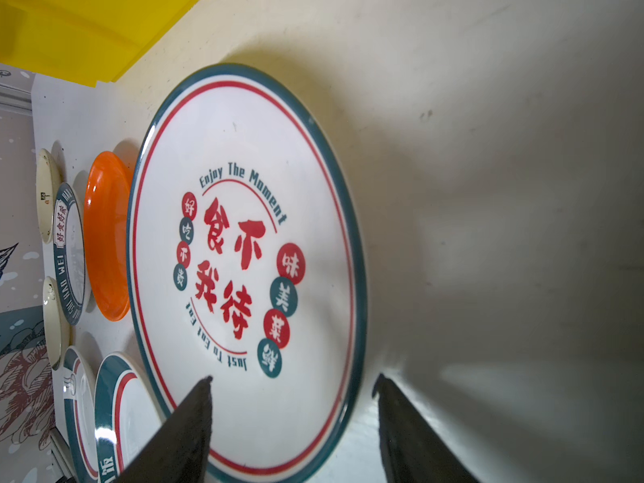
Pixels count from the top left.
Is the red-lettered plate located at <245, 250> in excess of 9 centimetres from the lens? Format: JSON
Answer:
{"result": true}
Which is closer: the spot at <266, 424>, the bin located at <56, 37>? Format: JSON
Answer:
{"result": "spot at <266, 424>"}
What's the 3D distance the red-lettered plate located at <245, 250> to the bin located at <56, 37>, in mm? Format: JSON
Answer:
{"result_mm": 218}
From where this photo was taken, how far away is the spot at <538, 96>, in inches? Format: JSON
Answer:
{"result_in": 3.2}
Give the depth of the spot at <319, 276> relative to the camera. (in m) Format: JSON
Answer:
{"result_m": 0.121}
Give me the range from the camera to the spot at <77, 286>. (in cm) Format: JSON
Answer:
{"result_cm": 36.5}
